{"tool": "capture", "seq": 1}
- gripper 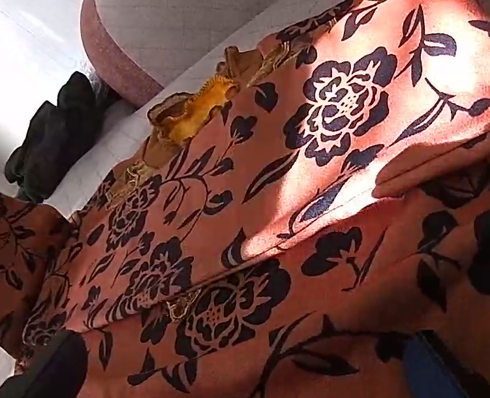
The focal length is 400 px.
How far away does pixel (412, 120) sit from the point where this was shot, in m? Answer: 0.161
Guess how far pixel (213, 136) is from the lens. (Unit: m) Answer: 0.284
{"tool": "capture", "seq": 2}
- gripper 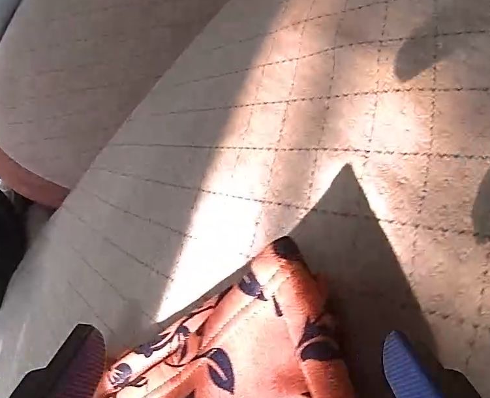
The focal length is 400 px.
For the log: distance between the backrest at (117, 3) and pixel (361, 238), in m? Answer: 0.404
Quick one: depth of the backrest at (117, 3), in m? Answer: 0.424
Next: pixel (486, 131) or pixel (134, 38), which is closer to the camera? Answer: pixel (486, 131)
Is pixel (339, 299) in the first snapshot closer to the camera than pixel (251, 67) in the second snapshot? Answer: Yes.
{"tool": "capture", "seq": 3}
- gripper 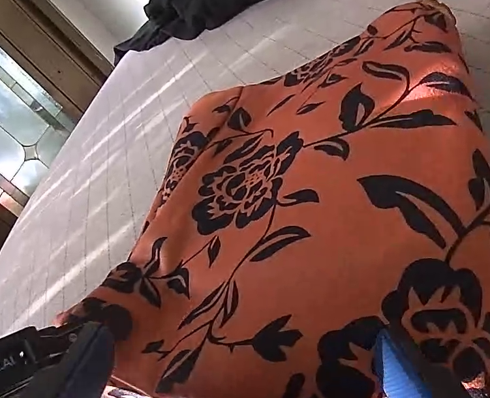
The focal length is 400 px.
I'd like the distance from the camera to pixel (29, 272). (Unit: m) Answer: 0.468
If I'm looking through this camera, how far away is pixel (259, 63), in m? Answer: 0.466
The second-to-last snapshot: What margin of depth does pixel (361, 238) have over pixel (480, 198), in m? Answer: 0.037
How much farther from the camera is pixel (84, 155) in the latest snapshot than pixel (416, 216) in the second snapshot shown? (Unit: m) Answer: 0.458
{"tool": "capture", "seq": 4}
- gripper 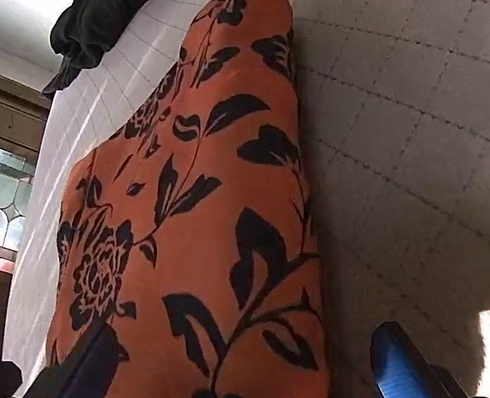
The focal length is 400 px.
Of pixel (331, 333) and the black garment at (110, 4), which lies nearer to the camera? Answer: pixel (331, 333)
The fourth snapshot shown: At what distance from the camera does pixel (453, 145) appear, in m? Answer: 0.142
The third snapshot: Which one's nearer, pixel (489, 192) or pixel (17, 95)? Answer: pixel (489, 192)
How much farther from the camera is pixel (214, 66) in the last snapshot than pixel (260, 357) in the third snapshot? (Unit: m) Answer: 0.047
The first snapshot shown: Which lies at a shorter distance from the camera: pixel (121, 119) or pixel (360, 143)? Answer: pixel (360, 143)
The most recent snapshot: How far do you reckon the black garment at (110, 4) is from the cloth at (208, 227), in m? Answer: 0.522
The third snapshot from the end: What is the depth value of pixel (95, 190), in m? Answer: 0.476
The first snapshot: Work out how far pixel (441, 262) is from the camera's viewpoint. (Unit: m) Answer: 0.119
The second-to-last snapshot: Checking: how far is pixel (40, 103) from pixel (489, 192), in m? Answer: 1.188
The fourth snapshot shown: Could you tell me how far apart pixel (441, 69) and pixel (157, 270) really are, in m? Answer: 0.154
